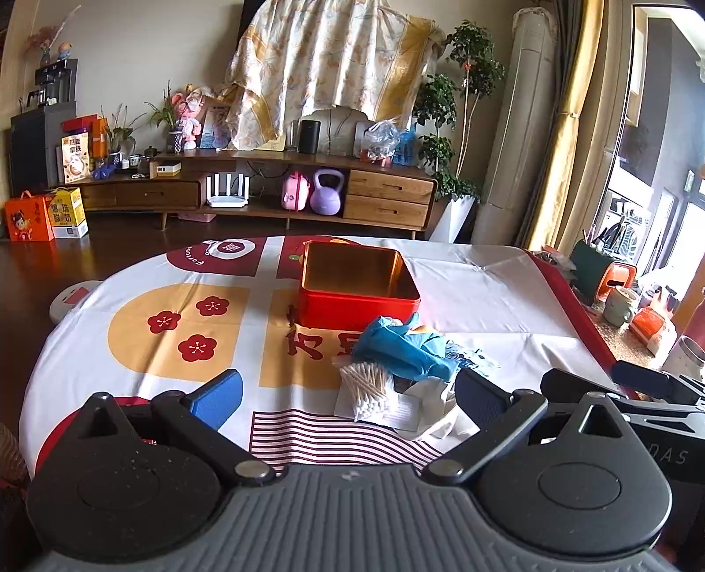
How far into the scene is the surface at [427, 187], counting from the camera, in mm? It's about 1802 millimeters away.
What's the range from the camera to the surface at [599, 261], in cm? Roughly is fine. Somewhere near 66 centimeters.
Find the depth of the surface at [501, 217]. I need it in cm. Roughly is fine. I'd estimate 187 centimeters.
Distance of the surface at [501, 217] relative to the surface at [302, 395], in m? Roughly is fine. Close to 1.90 meters.
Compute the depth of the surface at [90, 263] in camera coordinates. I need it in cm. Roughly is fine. 138 centimeters, roughly.
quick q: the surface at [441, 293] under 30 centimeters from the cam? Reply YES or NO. NO
